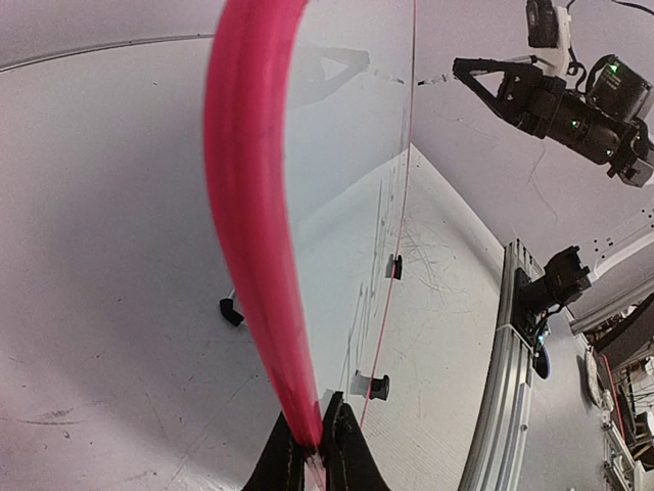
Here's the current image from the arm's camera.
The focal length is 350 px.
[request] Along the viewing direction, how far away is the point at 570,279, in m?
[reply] Depth: 0.496 meters.
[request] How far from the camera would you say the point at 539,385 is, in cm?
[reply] Roughly 48.8 centimeters from the viewpoint.
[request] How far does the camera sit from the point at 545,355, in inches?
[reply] That's 21.3 inches.
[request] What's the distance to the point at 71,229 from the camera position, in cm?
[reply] I'd say 23.9 centimeters.
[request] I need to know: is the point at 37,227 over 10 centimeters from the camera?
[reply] yep
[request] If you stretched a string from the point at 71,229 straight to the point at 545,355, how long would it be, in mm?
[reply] The distance is about 742 millimeters.
